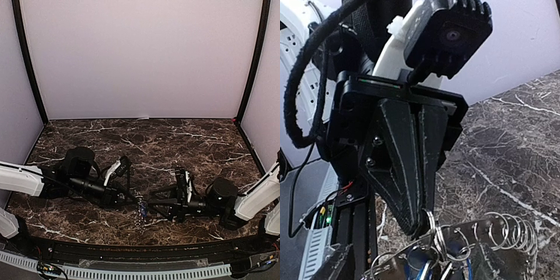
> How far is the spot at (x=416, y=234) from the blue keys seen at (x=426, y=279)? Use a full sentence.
The blue keys seen at (x=426, y=279) lie at a distance from the spot at (x=416, y=234) of about 2.6 cm.
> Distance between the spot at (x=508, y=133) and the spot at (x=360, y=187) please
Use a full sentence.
The Euclidean distance from the spot at (x=508, y=133) to the spot at (x=360, y=187) measures 30.9 cm.
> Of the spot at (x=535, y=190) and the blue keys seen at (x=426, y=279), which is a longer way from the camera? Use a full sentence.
From the camera's viewpoint, the farther of the spot at (x=535, y=190) and the blue keys seen at (x=426, y=279) is the spot at (x=535, y=190).
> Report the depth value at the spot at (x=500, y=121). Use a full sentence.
The distance from the camera to the spot at (x=500, y=121) is 55.0 cm.
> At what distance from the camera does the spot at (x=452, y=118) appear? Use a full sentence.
The spot at (x=452, y=118) sits 20.4 cm from the camera.
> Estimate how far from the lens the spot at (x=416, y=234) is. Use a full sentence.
The image puts the spot at (x=416, y=234) at a depth of 13.4 cm.
